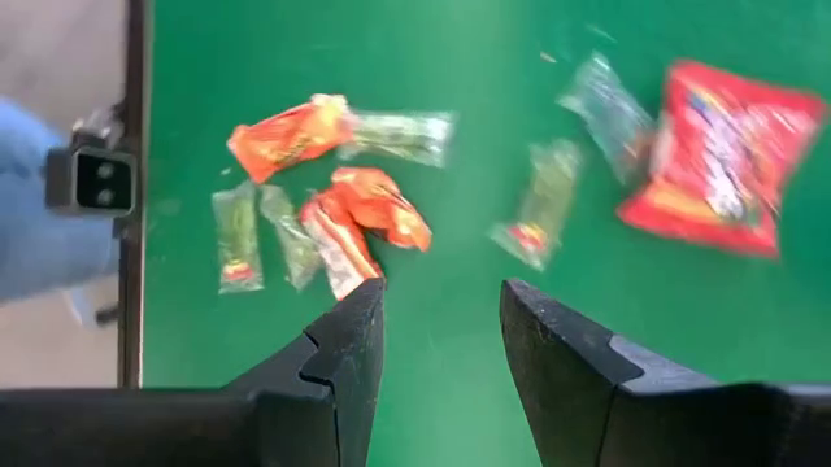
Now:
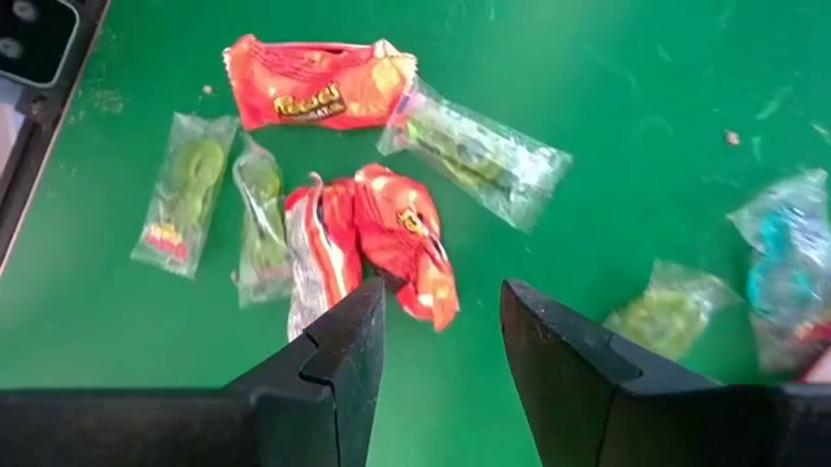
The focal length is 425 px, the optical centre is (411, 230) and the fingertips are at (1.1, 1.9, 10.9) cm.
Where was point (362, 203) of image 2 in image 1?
[345, 193]
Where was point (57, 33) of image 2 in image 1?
[125, 176]
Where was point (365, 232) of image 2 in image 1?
[353, 210]
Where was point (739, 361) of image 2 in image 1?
[609, 187]
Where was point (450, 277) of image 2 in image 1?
[415, 213]
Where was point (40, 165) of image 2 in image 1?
[141, 264]
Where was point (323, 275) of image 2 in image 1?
[339, 245]
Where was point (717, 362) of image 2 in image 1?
[597, 193]
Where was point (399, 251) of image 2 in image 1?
[378, 211]
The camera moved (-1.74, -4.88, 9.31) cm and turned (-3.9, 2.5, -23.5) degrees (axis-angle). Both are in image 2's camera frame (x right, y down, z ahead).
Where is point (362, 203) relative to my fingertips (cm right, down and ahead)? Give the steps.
In image 1: (345, 193)
Lens distortion: small
Without the rotation = (345, 193) rotated by (3.9, -2.5, 23.5) degrees = (352, 137)
Shift in y = 137 − 203 = -66 px
Pixels from centre = 137 − 230 = -93 px
Depth = (focal length × move down − pixels from centre × move ahead) ÷ shift = (425 × (-4.88) − (-93) × 9.31) ÷ (-66) = (-2074 − (-865.83)) ÷ (-66) = -1208.17 ÷ (-66) = 18.3 cm
Right of the camera = (x − centre x) × depth ÷ focal length = (362 − 411) × 18.3 ÷ 425 = -2.1 cm
Down from the camera = (y − centre y) × depth ÷ focal length = (203 − 230) × 18.3 ÷ 425 = -1.2 cm
From the fingertips = (right, down, depth) − fingertips = (-2.1, -1.2, 18.3) − (1.1, 1.9, 10.9) = (-3.2, -3.1, 7.4) cm
Between the fingers? no
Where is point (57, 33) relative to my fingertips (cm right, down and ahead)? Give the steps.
In image 1: (125, 176)
Lens distortion: small
Without the rotation = (125, 176) rotated by (3.9, -2.5, 23.5) degrees = (146, 25)
Shift in x = 146 − 57 = 89 px
Pixels from centre = 146 − 411 = -265 px
Depth = (focal length × move right − pixels from centre × move ahead) ÷ shift = (425 × (-1.74) − (-265) × 9.31) ÷ 89 = (-739.5 − (-2467.15)) ÷ 89 = 1727.65 ÷ 89 = 19.4 cm
Right of the camera ≈ -16.4 cm
Down from the camera ≈ -9.1 cm
From the fingertips = (right, down, depth) − fingertips = (-16.4, -9.1, 19.4) − (1.1, 1.9, 10.9) = (-17.5, -11.0, 8.5) cm
Between the fingers? no
